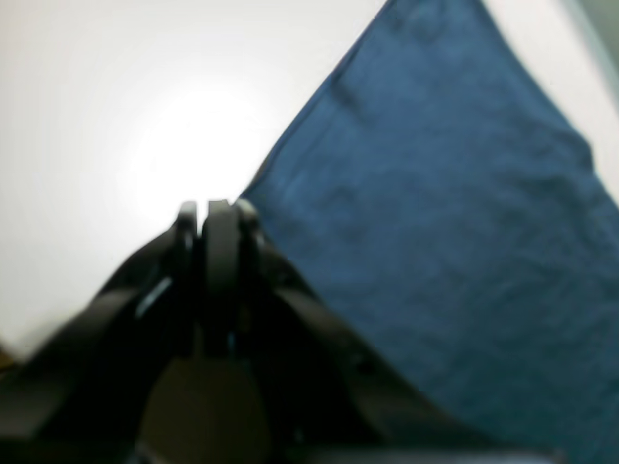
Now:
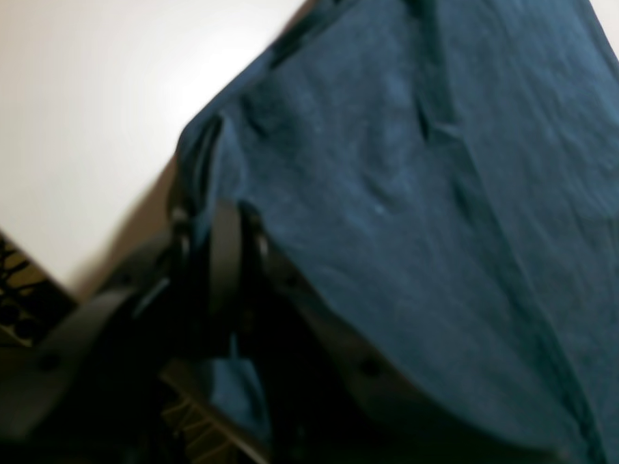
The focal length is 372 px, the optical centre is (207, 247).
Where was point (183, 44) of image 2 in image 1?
[64, 135]
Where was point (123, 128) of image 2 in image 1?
[18, 195]
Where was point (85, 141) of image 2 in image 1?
out of view
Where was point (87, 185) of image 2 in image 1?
out of view
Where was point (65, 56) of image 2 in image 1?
out of view
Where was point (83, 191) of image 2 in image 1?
out of view
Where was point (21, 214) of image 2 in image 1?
out of view
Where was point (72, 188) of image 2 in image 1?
out of view
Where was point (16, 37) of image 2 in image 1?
out of view
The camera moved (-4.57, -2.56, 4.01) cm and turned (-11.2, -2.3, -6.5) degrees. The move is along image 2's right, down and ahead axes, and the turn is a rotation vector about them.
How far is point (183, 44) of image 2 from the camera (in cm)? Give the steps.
Same point in image 1: (64, 135)
Lens distortion: small
Corrected for the turn = (64, 135) rotated by (11.2, 2.3, 6.5) degrees = (88, 36)
Parallax in x = 88 - 183 = -95 px
Pixels from centre = 88 - 207 = -119 px
Depth = (focal length × move right - pixels from centre × move ahead) / parallax = (372 × (-4.57) - (-119) × 4.01) / (-95) = (-1700.04 - (-477.19)) / (-95) = -1222.85 / (-95) = 12.9 cm
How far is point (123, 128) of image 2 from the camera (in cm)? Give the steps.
Same point in image 1: (18, 195)
Lens distortion: small
Corrected for the turn = (18, 195) rotated by (11.2, 2.3, 6.5) degrees = (38, 98)
Parallax in x = 38 - 123 = -85 px
Pixels from centre = 38 - 207 = -169 px
Depth = (focal length × move right - pixels from centre × move ahead) / parallax = (372 × (-4.57) - (-169) × 4.01) / (-85) = (-1700.04 - (-677.69)) / (-85) = -1022.35 / (-85) = 12.0 cm
